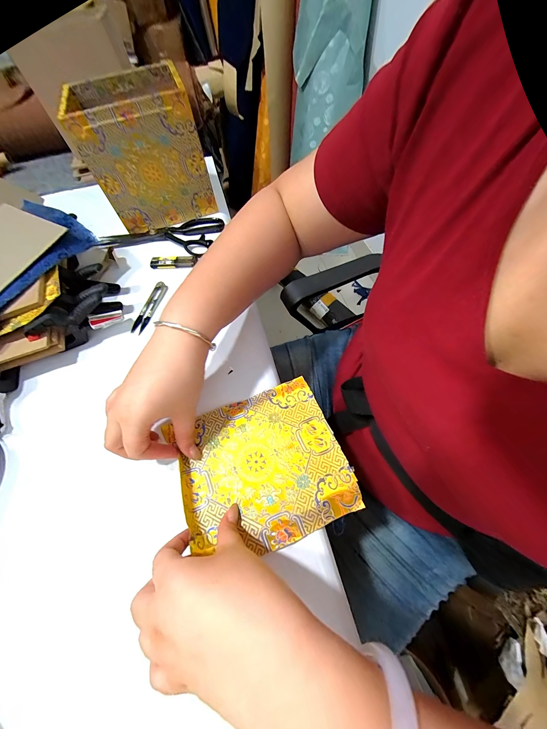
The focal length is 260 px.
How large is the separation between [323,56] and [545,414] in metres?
1.327

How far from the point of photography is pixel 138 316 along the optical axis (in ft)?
1.381

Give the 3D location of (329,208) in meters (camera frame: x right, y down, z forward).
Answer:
(0.062, -0.172, 0.284)

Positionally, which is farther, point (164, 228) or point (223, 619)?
point (164, 228)

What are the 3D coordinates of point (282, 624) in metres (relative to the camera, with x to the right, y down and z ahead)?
(0.005, 0.150, 0.149)

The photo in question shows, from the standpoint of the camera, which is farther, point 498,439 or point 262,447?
point 262,447

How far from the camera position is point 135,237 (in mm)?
498

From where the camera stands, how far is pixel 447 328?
19.1 centimetres

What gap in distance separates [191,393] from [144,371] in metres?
0.049

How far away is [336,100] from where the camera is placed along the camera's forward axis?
0.976 m

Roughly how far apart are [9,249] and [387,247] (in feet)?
1.703

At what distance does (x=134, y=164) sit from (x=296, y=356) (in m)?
0.421

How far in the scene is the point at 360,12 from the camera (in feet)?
2.732

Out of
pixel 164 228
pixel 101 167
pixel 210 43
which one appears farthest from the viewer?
pixel 210 43

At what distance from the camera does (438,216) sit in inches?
7.45

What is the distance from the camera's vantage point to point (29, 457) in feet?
1.070

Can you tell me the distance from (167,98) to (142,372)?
397mm

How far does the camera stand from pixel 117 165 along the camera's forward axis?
0.415 meters

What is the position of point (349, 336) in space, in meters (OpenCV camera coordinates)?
(0.157, -0.059, 0.531)

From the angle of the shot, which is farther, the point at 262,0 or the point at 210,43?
the point at 210,43

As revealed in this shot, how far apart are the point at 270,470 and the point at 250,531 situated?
2.41 inches

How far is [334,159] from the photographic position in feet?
0.841

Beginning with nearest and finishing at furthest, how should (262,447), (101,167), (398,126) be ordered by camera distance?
1. (398,126)
2. (262,447)
3. (101,167)
